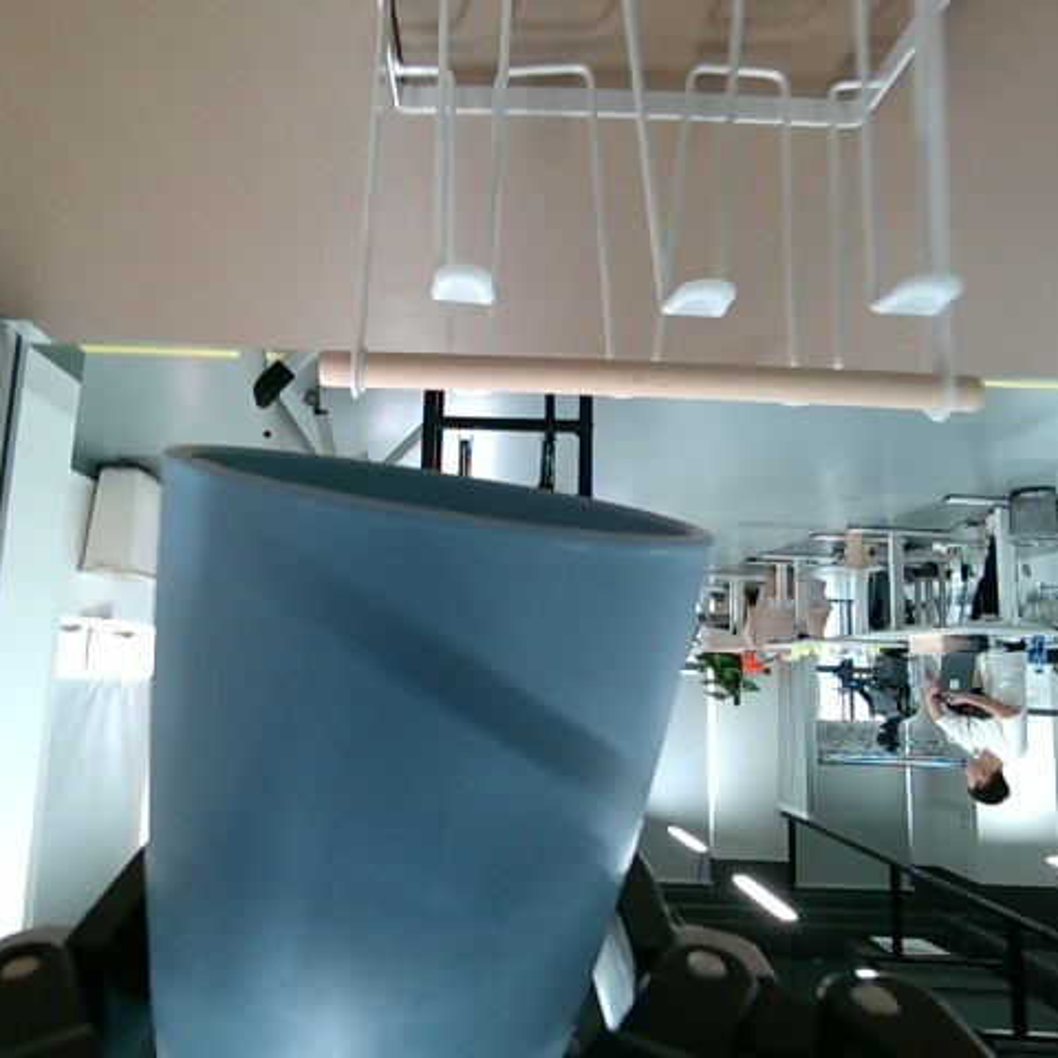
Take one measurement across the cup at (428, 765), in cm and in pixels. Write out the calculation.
True span ~ 6.3 cm
Opposite edges: (151, 749), (650, 778)
Apparent span = sqrt((650 - 151)**2 + (778 - 749)**2) = 500 px
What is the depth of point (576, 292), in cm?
63.1
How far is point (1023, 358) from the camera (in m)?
0.71
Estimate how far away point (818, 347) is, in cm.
66.8
